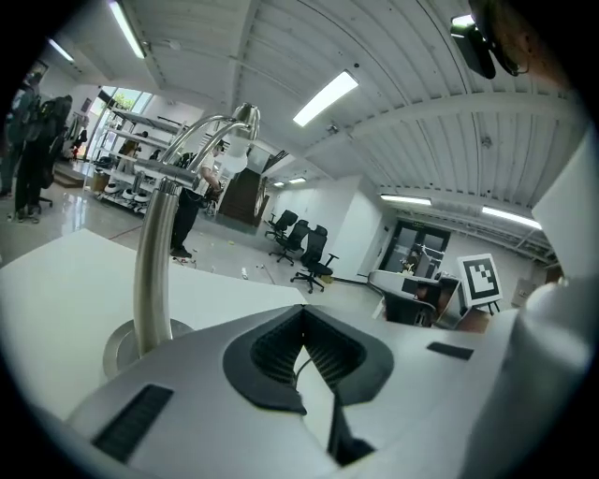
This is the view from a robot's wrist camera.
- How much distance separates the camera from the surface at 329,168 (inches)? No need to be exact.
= 147
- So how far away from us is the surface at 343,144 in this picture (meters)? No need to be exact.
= 2.45
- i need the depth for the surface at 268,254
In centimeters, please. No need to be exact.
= 335
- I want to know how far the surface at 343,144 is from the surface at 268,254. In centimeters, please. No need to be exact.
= 296
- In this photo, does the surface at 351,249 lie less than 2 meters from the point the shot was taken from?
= no
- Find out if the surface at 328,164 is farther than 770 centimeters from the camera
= no
